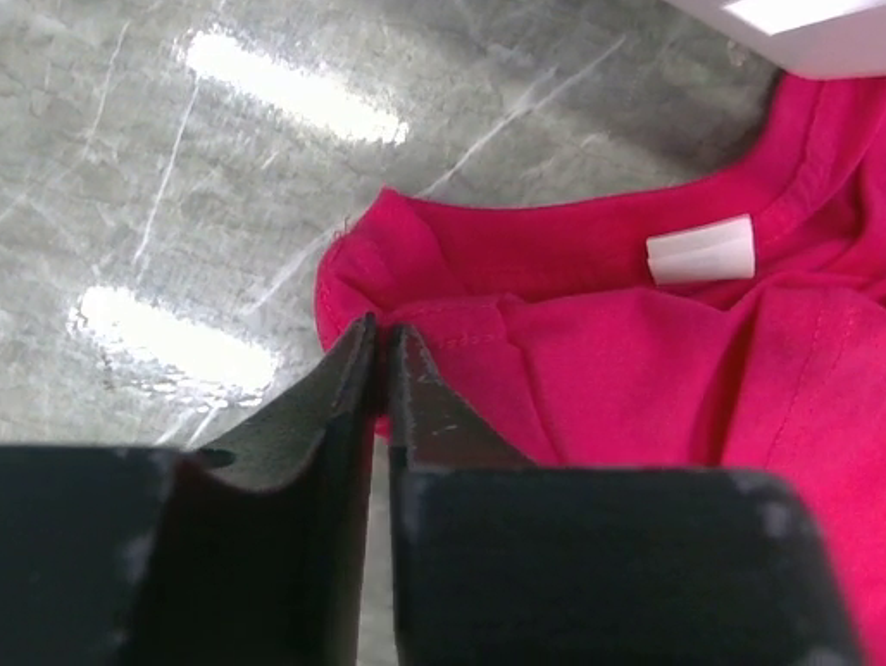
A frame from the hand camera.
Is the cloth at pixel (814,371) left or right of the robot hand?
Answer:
right
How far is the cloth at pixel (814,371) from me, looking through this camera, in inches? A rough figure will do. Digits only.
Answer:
7
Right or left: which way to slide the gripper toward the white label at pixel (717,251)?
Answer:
right
